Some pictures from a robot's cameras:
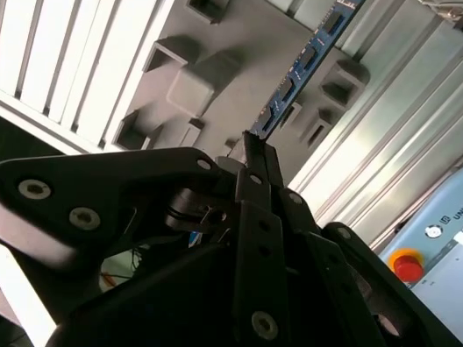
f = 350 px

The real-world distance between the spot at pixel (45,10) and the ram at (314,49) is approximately 0.34 m.
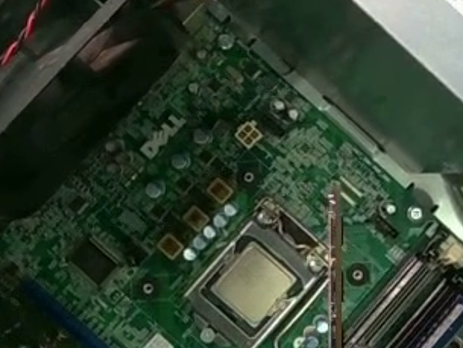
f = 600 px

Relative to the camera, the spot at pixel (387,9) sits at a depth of 0.17 m.
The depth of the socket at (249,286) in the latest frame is 0.30 m.
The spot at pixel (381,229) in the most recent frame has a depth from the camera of 0.30 m.
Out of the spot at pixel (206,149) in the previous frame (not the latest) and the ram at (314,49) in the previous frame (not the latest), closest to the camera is the ram at (314,49) in the previous frame (not the latest).
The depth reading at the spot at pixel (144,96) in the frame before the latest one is 0.39 m.
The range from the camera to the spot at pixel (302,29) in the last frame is 0.23 m.
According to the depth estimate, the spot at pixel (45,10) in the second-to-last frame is 0.38 m from the camera.
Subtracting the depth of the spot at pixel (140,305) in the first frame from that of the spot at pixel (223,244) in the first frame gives 0.03 m.
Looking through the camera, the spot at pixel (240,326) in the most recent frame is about 0.30 m away.
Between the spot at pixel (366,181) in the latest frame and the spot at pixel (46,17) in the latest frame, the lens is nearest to the spot at pixel (46,17) in the latest frame.
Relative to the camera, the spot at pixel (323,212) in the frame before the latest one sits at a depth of 0.43 m.
